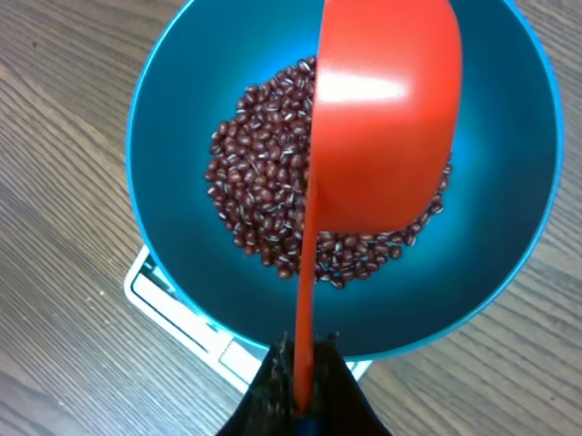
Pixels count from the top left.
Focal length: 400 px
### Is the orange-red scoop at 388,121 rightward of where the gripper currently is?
yes

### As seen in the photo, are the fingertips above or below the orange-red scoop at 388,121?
below

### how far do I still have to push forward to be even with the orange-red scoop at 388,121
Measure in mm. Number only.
21

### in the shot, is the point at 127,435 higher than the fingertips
no

